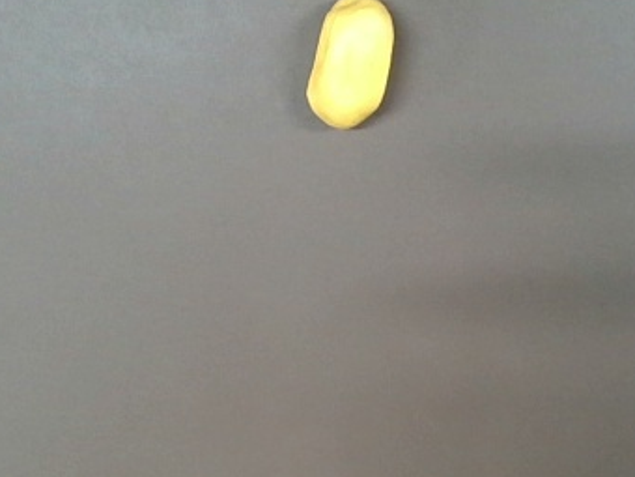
> Is the surface at (x=238, y=375) out past 1000 millimeters from the camera?
no
> Under 400 millimeters from the camera, the surface at (x=316, y=433)?
no
> Report the depth value at the surface at (x=561, y=122). (in mm) A rough figure will do. Reply in plain English.
Looks like 562 millimeters.
> what is distance between the surface at (x=122, y=427) and the surface at (x=228, y=393)
(in mm) A rough figure will do. Reply in plain English.
Close to 104 millimeters.
> What depth does the camera see the surface at (x=228, y=393) at? (in mm) A rough figure will do. Reply in plain English.
Around 627 millimeters.
> The surface at (x=167, y=393) is how far from the camera? (in mm) A rough figure will do. Reply in plain English.
About 631 millimeters.
> How far away does the surface at (x=451, y=343) sit from the point where this was shot? (in mm) A rough figure will do. Reply in plain English.
Depth: 604 millimeters.
